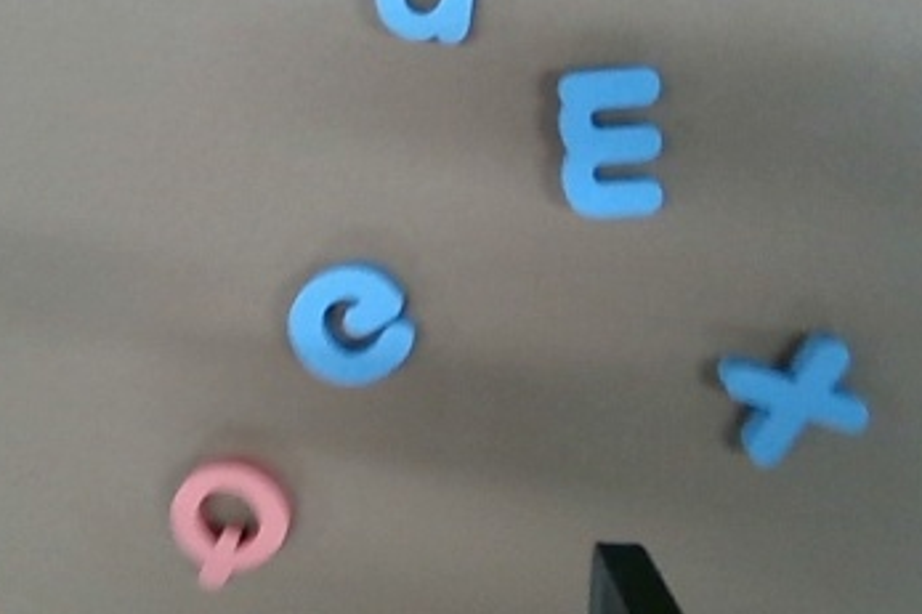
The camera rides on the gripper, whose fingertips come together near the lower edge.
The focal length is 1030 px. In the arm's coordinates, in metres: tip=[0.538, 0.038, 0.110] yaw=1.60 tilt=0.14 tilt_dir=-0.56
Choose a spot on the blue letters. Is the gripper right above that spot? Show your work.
Blue letters: at (349, 325)
Spot straight below the gripper: (347, 348)
Gap right in the image: about 0.000 m
Gap up in the image: about 0.006 m
Image right, in the arm's axes = (cos(yaw), sin(yaw)) = (cos(1.60), sin(1.60)) = (-0.029, 1.000)
Image up, in the arm's axes = (-sin(yaw), cos(yaw)) = (-1.000, -0.029)
Move = gap right * image right + gap up * image up = 0.000 * (-0.029, 1.000) + 0.006 * (-1.000, -0.029) = (-0.006, 0.000) m
Goal = tip + move = (0.538, 0.038) + (-0.006, 0.000) = (0.532, 0.038) m
Distance to move = sqrt((-0.006)^2 + 0.000^2) = 0.006 m
Lined up (within 0.02 m)? 0.006 < 0.02, so yes
